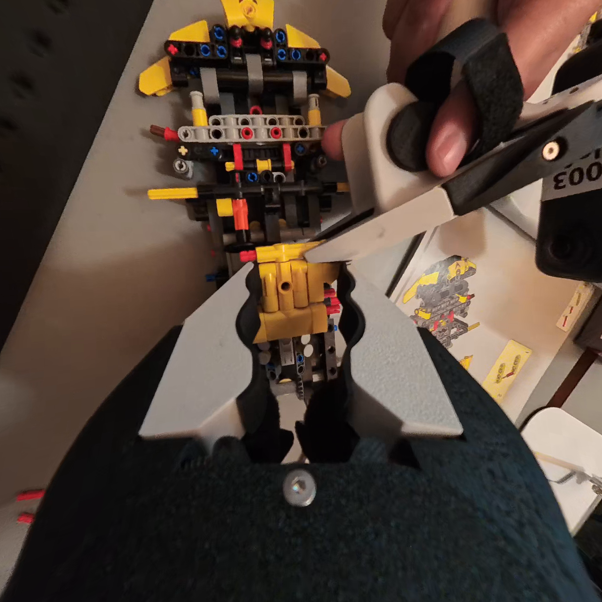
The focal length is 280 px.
the pale tabletop near column 100, row 288 depth (from camera)	177 mm.
farther of the open instruction booklet near column 445, row 298 and the spot at pixel column 172, row 275	The open instruction booklet near column 445, row 298.
sensor-to-chunky yellow brick block near column 288, row 298 distance	136 mm.
